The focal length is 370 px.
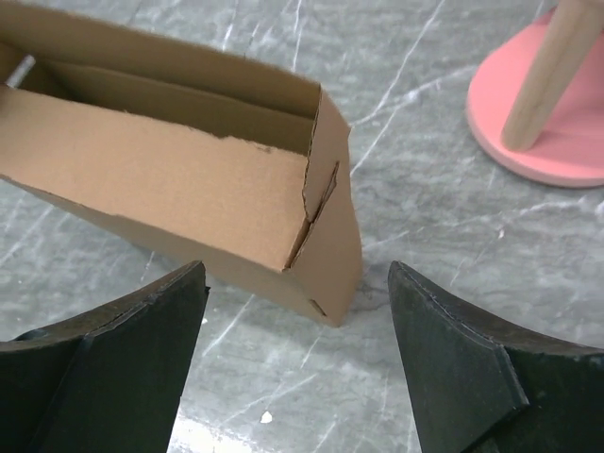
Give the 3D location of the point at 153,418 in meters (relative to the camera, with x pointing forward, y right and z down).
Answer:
(0.100, -0.042, 0.053)

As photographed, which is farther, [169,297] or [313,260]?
[313,260]

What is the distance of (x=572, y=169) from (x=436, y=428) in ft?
1.05

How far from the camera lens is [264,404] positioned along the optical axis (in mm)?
317

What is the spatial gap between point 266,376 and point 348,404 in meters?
0.07

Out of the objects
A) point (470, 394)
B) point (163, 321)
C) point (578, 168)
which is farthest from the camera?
point (578, 168)

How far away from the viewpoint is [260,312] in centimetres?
35.0

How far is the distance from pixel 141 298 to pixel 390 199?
0.999 feet

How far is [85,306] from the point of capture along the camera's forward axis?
0.39 m

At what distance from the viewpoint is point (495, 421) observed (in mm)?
65

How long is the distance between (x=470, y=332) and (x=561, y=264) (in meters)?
0.30

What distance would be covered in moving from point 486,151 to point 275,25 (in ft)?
1.10

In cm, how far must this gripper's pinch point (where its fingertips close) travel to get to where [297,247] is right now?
2.8

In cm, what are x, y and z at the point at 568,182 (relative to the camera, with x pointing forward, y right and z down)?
(32.7, 23.1, -3.7)

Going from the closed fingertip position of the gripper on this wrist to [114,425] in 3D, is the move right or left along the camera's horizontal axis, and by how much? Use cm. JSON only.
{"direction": "left", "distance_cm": 3.8}

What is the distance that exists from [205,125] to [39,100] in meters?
0.11

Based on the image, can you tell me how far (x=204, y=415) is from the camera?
322 millimetres

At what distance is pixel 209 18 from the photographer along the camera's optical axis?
54.9cm

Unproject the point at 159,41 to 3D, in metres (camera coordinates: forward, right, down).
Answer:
(0.184, -0.075, -0.092)

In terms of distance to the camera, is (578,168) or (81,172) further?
(578,168)

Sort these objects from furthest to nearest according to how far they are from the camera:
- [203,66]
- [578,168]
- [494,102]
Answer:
[494,102]
[578,168]
[203,66]

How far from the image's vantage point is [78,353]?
6.9 cm

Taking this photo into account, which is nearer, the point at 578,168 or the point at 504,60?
the point at 578,168

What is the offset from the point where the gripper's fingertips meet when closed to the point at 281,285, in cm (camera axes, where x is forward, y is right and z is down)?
(6.8, -1.1, 1.7)

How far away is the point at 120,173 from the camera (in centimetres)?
20.7

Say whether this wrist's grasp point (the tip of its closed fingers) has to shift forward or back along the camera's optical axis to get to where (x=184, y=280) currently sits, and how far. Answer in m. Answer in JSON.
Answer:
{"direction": "back", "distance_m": 0.025}

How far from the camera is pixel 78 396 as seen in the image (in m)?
0.07
